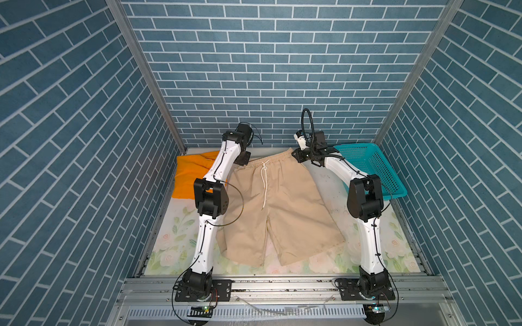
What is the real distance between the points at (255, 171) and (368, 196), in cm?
55.4
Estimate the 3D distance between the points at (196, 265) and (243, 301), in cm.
24.1
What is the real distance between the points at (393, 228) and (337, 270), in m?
0.345
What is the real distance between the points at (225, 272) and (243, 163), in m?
0.451
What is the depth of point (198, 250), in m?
0.654
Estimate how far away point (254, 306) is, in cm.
72.4
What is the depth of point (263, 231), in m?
0.883
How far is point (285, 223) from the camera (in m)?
0.908
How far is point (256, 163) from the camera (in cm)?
102.1
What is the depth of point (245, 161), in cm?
91.7
